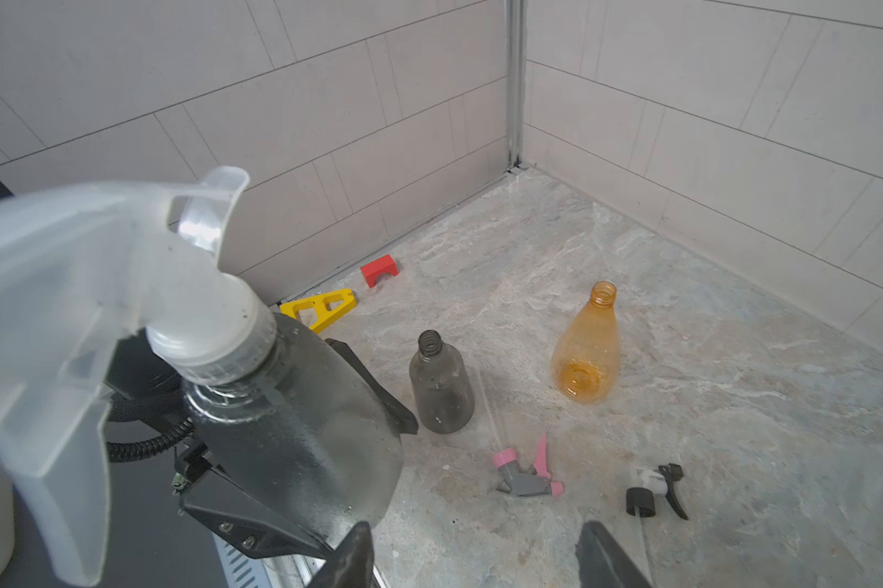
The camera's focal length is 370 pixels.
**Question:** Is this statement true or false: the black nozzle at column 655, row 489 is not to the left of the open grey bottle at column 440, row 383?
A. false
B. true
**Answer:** B. true

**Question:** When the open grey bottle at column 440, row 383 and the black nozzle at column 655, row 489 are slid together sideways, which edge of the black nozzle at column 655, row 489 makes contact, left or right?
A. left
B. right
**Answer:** A. left

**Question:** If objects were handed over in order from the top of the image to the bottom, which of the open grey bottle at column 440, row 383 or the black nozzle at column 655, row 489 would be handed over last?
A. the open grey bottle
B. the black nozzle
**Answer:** B. the black nozzle

